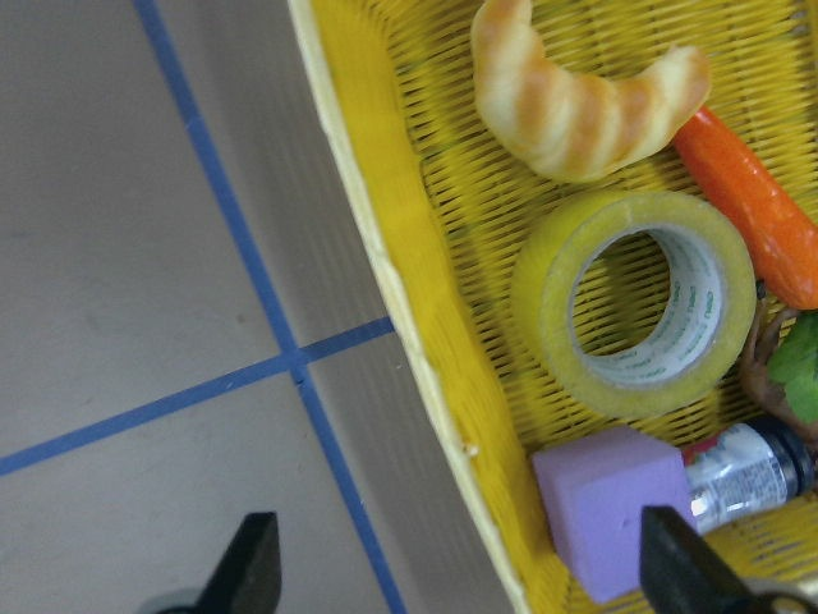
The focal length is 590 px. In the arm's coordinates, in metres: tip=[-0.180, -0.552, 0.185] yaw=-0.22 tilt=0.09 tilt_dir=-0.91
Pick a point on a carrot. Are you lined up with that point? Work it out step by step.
Carrot: at (734, 179)
Where the gripper would land: (420, 390)
Error right in the image ≈ 0.167 m
Error up in the image ≈ 0.094 m
Image right, in the arm's axes = (cos(yaw), sin(yaw)) = (cos(-0.22), sin(-0.22)) = (0.976, -0.218)
Image up, in the arm's axes = (-sin(yaw), cos(yaw)) = (0.218, 0.976)
Move = error right × image right + error up × image up = 0.167 × (0.976, -0.218) + 0.094 × (0.218, 0.976) = (0.183, 0.055) m
New position = tip + move = (-0.180, -0.552) + (0.183, 0.055) = (0.003, -0.497) m
Length of the move = √(0.183² + 0.055²) = 0.191 m
Lined up (within 0.02 m)? 0.191 ≥ 0.02, so no
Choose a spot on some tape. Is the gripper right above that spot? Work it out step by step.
Tape: at (652, 377)
Where the gripper would land: (420, 390)
Error right in the image ≈ 0.120 m
Error up in the image ≈ -0.005 m (as if seen from straight overhead; perspective puts the point's pixel above the landing spot)
Image right, in the arm's axes = (cos(yaw), sin(yaw)) = (cos(-0.22), sin(-0.22)) = (0.976, -0.218)
Image up, in the arm's axes = (-sin(yaw), cos(yaw)) = (0.218, 0.976)
Move = error right × image right + error up × image up = 0.120 × (0.976, -0.218) + (-0.005) × (0.218, 0.976) = (0.116, -0.031) m
New position = tip + move = (-0.180, -0.552) + (0.116, -0.031) = (-0.064, -0.583) m
Length of the move = √(0.116² + (-0.031)²) = 0.120 m
Lined up (within 0.02 m)? 0.120 ≥ 0.02, so no
